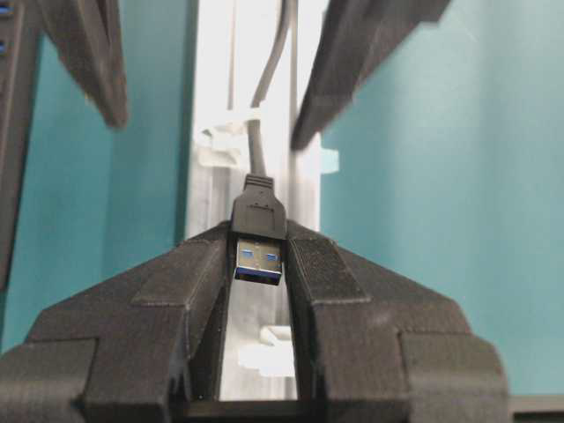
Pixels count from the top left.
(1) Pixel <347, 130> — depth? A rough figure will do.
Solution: 0.29 metres
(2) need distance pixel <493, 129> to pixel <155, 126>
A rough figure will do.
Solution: 0.17 metres
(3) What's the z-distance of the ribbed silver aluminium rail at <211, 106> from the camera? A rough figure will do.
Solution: 0.27 metres
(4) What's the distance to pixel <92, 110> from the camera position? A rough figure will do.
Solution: 0.29 metres
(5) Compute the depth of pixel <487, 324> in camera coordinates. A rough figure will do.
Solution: 0.27 metres
